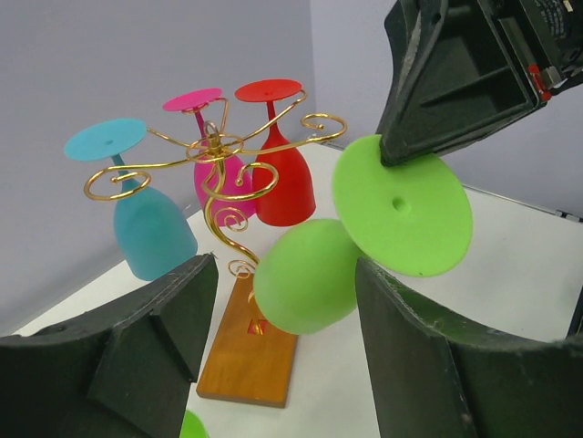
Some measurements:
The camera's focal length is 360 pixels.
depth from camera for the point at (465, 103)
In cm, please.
18.7 centimetres

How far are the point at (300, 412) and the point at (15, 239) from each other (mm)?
536 millimetres

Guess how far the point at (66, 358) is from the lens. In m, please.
0.056 metres

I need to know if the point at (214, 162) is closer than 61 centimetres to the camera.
yes

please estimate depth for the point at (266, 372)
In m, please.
0.481 metres

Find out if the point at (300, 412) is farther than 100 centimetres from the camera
no

